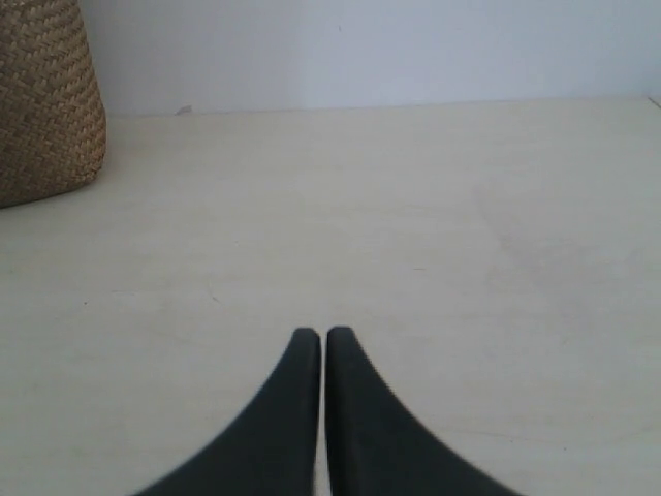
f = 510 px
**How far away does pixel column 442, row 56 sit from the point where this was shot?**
That's 61.0 cm.

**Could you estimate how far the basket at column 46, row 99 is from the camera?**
Roughly 46.0 cm.

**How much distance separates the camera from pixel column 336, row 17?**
The depth is 58.6 cm.

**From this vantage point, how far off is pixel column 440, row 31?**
It's 59.3 cm away.

